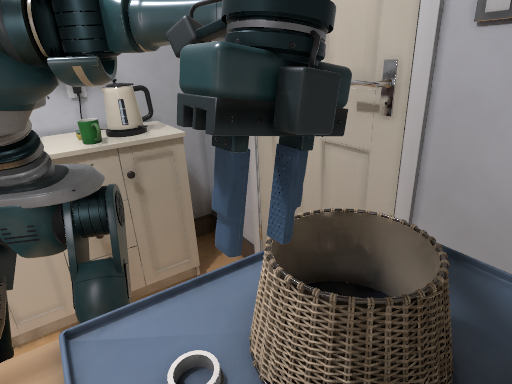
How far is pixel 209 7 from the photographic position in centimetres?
46.4

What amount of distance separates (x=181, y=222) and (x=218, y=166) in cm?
150.2

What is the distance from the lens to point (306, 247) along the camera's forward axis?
41.8cm

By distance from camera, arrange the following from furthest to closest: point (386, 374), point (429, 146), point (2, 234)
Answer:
point (429, 146) > point (2, 234) > point (386, 374)

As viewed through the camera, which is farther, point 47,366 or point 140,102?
point 140,102

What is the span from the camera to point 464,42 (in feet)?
2.41

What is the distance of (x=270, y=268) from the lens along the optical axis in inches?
12.02

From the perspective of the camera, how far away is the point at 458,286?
17.43 inches

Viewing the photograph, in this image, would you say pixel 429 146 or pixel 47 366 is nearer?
pixel 47 366

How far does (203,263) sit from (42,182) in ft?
4.39

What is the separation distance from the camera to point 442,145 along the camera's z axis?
83.1 cm

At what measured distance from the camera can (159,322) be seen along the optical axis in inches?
16.05

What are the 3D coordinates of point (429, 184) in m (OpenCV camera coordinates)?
(0.463, -0.020, 0.886)

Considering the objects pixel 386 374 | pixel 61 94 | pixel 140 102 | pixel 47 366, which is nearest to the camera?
pixel 386 374

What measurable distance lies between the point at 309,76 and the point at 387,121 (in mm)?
857

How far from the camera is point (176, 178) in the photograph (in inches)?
62.30

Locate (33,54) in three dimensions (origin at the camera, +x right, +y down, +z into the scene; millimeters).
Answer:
(-333, -206, 496)

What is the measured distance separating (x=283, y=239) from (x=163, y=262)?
60.59 inches

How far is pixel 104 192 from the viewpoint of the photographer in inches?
29.33

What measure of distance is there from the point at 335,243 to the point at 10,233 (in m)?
0.65

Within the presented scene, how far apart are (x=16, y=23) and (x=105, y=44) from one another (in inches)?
4.53

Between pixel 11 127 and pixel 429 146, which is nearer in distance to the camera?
pixel 11 127

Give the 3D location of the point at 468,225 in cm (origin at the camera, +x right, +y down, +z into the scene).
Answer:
(52.9, 8.3, 82.6)
